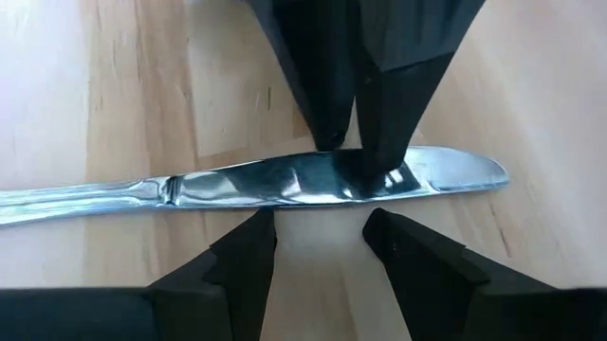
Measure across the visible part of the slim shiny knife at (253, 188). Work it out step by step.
Real span: about 1.6 cm
Opposite edges: (251, 162), (255, 207)
Apparent span = sqrt((255 - 251)^2 + (207 - 162)^2) = 45 px
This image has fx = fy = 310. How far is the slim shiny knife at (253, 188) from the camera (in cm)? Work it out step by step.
Depth = focal length * real span / apparent span = 310 * 1.6 / 45 = 11.0 cm
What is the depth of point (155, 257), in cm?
10.0
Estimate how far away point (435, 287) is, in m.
0.071
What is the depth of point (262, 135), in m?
0.114
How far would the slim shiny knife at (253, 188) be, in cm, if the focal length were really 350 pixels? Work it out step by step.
Depth = focal length * real span / apparent span = 350 * 1.6 / 45 = 12.4 cm
